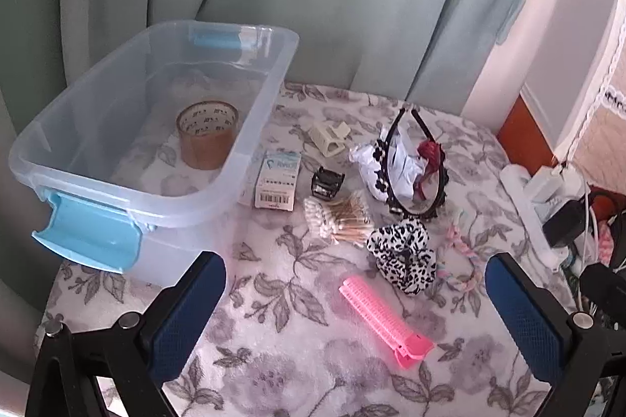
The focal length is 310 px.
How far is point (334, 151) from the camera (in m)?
0.446
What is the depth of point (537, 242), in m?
0.375
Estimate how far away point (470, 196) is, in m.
0.436
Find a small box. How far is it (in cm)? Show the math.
Pixel: (277, 180)
Opposite edges: (257, 177), (296, 183)
Span in the image = √((296 - 257)² + (183 - 177)²) = 39 px
Actual span ≈ 4.7 cm
Distance from the camera = focal length · actual span / span in the image = 310 · 4.7 / 39 = 37.4 cm
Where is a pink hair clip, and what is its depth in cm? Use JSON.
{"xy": [385, 328], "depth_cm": 24.9}
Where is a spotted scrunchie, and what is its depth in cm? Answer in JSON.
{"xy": [402, 258], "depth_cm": 31.1}
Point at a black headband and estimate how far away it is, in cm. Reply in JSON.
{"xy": [412, 166], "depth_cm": 35.5}
